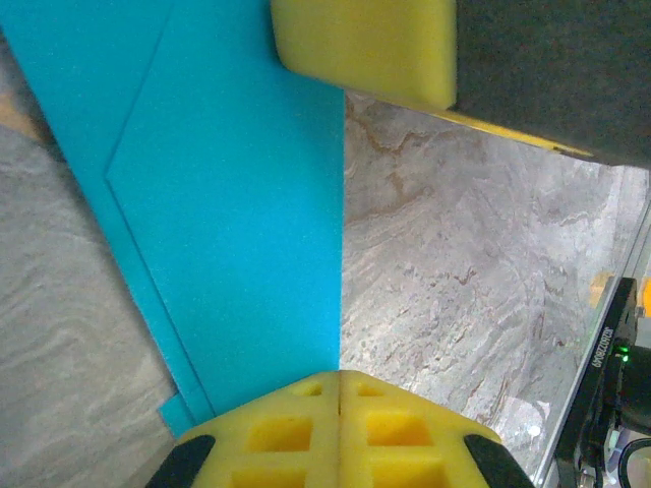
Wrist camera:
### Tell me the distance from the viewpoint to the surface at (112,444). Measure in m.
0.064m.

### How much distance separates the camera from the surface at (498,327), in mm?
169mm.

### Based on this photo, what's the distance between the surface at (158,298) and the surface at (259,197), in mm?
26mm.

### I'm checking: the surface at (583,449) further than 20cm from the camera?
Yes.

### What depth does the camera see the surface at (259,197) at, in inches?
3.1in.

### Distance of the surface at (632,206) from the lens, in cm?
36.6cm.

